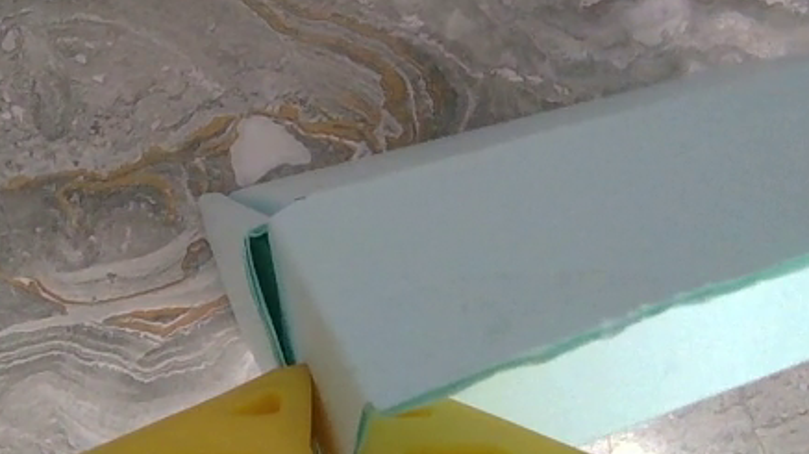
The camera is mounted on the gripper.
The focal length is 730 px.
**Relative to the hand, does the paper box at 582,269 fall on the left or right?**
Right.

